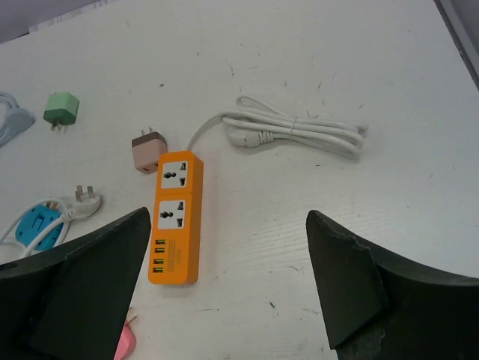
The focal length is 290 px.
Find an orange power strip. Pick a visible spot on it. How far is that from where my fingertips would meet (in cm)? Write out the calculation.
Where the fingertips would meet: pixel (227, 217), depth ≈ 14.9 cm
Orange power strip: pixel (174, 265), depth ≈ 32.5 cm
Ahead = object depth − fingertip depth = 32.5 − 14.9 = 17.6 cm
Right of the fingertips ≈ -6.7 cm
Down from the fingertips ≈ 7.4 cm
Distance = √(ahead² + right² + down²) = √(17.6² + (-6.7)² + 7.4²) = 20.2 cm
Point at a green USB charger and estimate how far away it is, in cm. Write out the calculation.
Position in the image: (62, 104)
Edges: (57, 127), (64, 92)
Apparent span = √((64 − 57)² + (127 − 92)²) = 36 px
Actual span ≈ 5.7 cm
Depth = focal length × actual span ÷ apparent span = 290 × 5.7 ÷ 36 = 45.9 cm
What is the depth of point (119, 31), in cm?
51.3
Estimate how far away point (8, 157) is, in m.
0.488
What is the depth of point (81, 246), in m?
0.094
